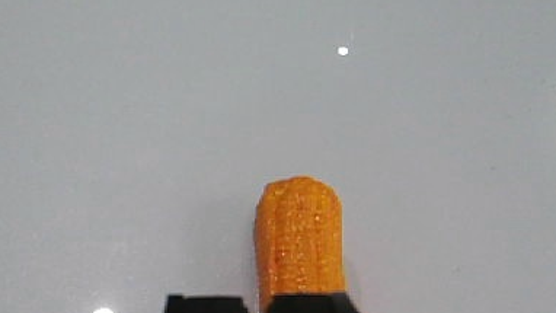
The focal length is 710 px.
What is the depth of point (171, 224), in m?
0.409
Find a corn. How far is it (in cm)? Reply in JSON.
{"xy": [299, 219], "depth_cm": 35.8}
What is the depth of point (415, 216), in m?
0.416
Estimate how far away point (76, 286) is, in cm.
38.0
